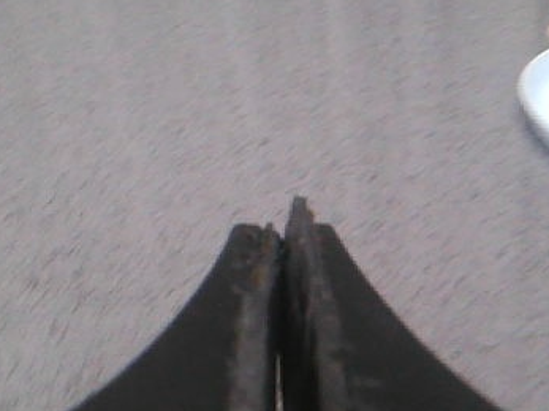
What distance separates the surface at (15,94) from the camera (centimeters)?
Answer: Depth: 54.3 cm.
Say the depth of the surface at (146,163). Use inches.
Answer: 17.7 in.
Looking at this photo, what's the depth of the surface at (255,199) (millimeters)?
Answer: Roughly 409 mm.
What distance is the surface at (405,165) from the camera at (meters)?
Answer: I'd say 0.424 m.
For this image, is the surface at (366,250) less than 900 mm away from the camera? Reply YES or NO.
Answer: YES
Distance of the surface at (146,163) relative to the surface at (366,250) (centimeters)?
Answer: Looks like 14.9 cm.
